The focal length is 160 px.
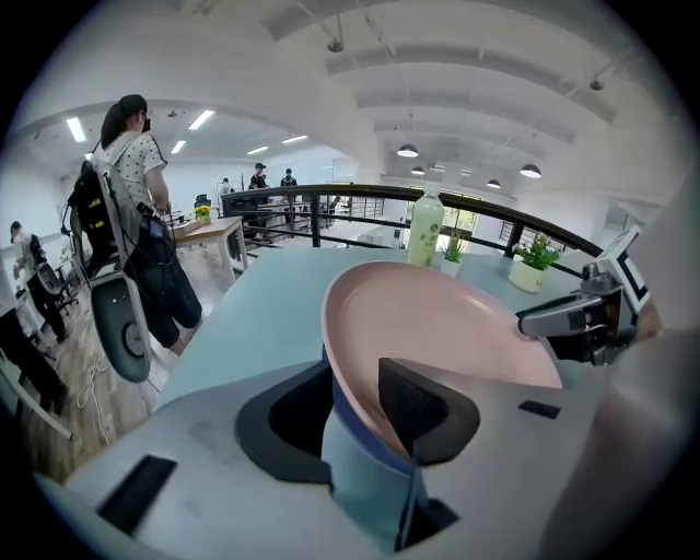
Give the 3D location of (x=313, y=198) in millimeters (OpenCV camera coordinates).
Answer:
(-319, -649, 1259)

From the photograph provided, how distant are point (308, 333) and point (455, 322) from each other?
0.21 metres

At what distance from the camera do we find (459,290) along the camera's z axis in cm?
18.7

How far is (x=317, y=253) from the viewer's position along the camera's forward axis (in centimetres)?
54.3

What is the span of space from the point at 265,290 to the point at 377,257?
34.9cm

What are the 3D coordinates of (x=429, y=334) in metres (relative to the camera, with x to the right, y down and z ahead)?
(0.081, 0.060, 0.161)

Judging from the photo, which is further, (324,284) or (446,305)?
(324,284)

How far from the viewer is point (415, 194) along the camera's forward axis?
0.91 meters

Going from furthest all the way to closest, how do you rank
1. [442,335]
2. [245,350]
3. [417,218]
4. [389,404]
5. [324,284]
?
[324,284], [417,218], [245,350], [442,335], [389,404]

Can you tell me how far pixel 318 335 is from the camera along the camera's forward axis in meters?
0.25

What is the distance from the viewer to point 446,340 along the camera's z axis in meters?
0.16

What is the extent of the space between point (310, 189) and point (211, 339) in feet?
4.28

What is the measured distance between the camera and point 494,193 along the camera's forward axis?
15.961ft

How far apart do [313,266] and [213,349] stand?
314mm

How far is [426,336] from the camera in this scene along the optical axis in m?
0.16

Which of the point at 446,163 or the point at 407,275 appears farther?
the point at 446,163

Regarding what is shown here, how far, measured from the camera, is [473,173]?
15.560 ft

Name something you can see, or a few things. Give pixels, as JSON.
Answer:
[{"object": "blue plate", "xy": [351, 418]}]
